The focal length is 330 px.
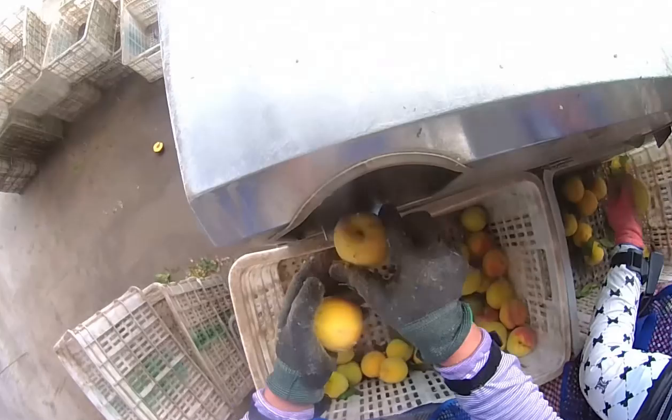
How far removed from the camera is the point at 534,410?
0.258 m

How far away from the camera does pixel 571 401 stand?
0.399m

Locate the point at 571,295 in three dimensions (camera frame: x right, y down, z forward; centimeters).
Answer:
(40.7, 13.3, 44.3)

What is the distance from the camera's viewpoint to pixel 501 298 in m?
0.611

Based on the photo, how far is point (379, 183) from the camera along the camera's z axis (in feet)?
1.215

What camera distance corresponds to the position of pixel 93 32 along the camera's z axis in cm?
117.9

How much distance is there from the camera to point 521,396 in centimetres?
26.6

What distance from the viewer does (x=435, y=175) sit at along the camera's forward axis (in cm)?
38.2

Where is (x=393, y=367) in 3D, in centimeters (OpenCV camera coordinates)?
(12.3, 32.3, 61.8)

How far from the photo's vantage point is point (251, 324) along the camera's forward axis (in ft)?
1.543

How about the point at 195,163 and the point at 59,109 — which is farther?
the point at 59,109

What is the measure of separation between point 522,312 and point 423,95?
572 mm

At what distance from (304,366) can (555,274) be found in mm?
437

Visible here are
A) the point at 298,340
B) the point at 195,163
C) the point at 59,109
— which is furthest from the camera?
the point at 59,109

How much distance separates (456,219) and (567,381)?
0.440 metres

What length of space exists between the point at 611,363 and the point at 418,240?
0.341 m

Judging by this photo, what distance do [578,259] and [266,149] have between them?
0.857m

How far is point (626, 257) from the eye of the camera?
0.359 metres

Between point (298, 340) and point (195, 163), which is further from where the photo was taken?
point (298, 340)

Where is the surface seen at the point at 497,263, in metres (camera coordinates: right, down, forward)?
(0.345, 0.107, 0.631)

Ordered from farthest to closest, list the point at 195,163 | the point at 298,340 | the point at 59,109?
the point at 59,109 > the point at 298,340 > the point at 195,163

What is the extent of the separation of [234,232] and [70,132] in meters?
2.332
